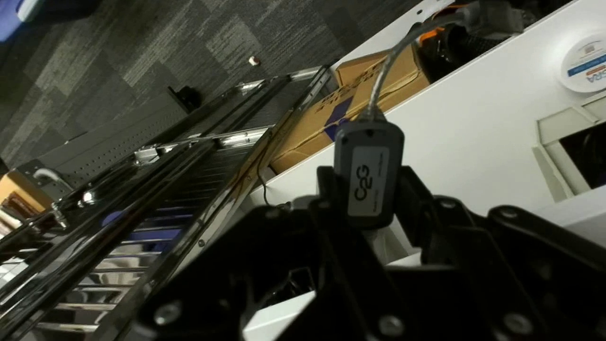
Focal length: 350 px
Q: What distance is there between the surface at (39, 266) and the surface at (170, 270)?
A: About 21.3 cm
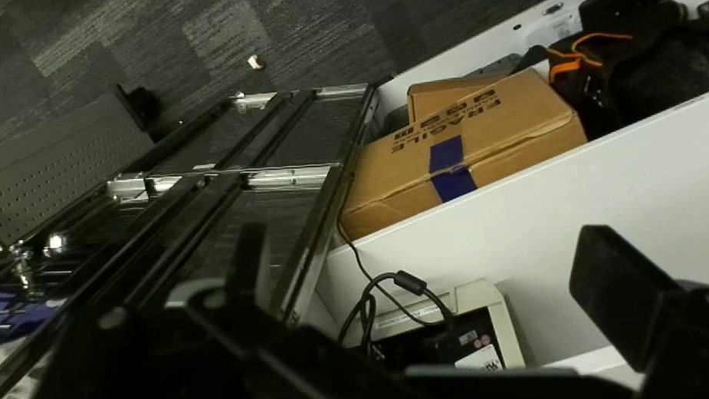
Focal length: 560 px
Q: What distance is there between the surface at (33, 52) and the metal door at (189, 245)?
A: About 153.4 cm
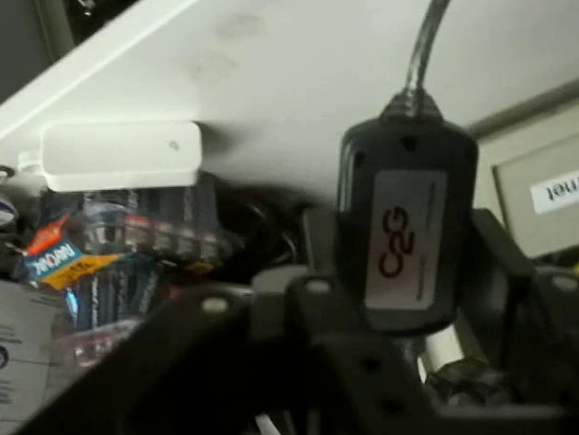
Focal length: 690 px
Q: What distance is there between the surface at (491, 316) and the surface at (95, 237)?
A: About 21.3 cm
